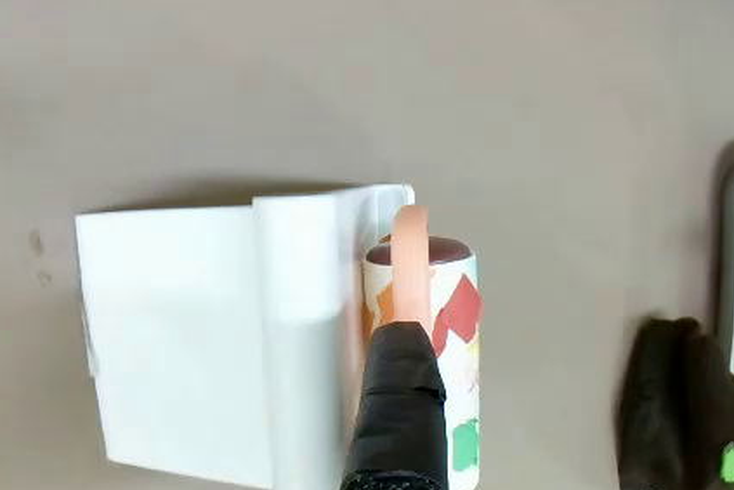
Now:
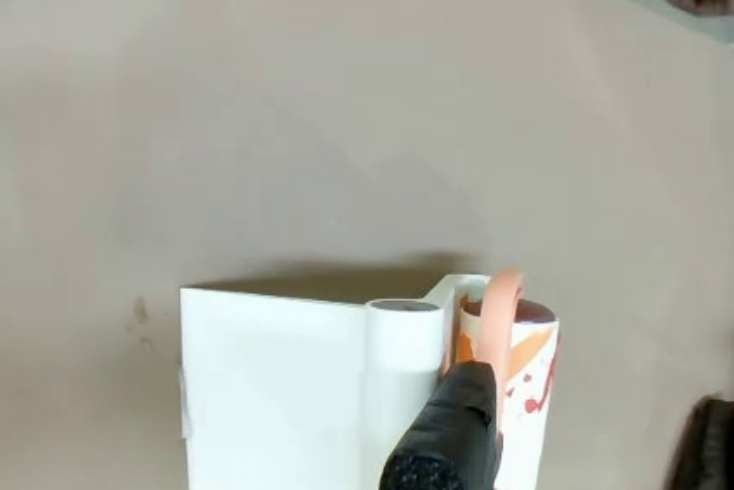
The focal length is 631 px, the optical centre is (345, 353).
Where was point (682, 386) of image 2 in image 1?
[625, 300]
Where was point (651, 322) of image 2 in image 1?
[587, 233]
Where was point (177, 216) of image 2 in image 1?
[67, 144]
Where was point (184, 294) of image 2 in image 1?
[79, 222]
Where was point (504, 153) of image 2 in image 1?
[410, 60]
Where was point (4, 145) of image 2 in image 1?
out of view
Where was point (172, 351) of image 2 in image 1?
[72, 285]
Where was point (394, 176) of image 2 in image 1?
[293, 88]
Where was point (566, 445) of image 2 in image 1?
[507, 366]
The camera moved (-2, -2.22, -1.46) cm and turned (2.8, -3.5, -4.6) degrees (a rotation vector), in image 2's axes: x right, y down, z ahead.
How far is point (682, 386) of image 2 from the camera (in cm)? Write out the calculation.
Same point in image 1: (625, 300)
Lens distortion: too large to triangulate
Depth by eye ~ 38.7 cm
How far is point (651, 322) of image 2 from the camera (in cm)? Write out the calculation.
Same point in image 1: (587, 233)
Lens distortion: too large to triangulate
Depth by eye ~ 36.0 cm
